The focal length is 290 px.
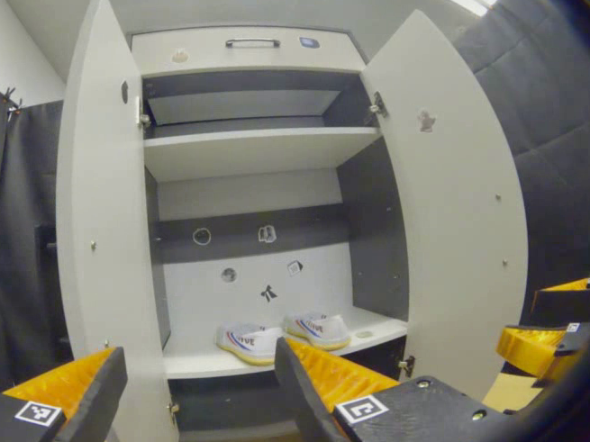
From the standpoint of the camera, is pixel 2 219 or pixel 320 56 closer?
pixel 320 56

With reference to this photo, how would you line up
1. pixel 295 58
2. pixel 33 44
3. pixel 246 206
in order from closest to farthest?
pixel 295 58
pixel 246 206
pixel 33 44

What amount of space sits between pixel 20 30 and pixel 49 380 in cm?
237.5

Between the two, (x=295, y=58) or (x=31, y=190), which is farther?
(x=31, y=190)

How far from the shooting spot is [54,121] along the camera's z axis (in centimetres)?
78.6

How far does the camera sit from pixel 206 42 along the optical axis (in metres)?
0.410

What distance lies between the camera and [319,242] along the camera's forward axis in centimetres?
68.0

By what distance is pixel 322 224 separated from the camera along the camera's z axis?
684 mm

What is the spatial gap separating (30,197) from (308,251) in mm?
968

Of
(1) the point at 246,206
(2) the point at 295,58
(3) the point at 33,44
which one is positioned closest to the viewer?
(2) the point at 295,58

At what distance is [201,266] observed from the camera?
0.587 m

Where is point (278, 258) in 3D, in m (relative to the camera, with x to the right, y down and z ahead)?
(-0.034, 0.096, 0.643)

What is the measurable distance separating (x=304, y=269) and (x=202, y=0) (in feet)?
6.759

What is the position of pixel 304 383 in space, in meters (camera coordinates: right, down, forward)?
(0.010, 0.077, 0.105)

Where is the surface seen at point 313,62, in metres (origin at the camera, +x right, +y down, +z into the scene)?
(0.059, -0.326, 0.464)

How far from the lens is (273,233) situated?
643 millimetres

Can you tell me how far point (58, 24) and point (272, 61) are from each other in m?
2.138

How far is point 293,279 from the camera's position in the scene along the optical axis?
651 mm

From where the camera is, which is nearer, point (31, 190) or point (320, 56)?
point (320, 56)

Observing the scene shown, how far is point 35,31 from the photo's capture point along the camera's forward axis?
39.47 inches

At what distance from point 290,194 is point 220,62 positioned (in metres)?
0.360

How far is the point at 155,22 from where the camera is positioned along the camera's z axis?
1.446 m

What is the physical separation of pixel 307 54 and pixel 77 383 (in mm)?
594
